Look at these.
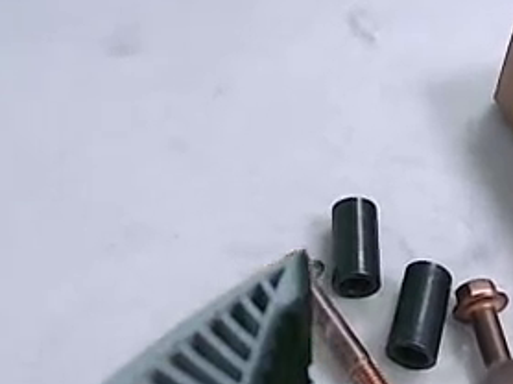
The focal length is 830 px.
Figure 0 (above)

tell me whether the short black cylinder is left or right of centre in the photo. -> right
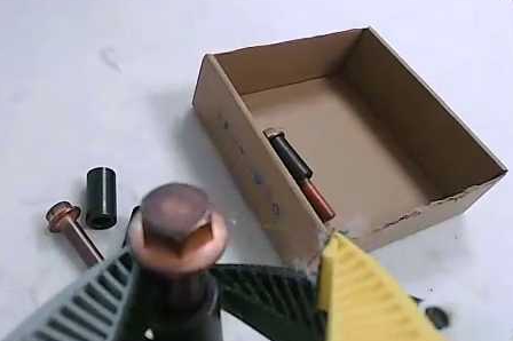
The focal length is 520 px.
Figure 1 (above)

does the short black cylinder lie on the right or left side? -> left
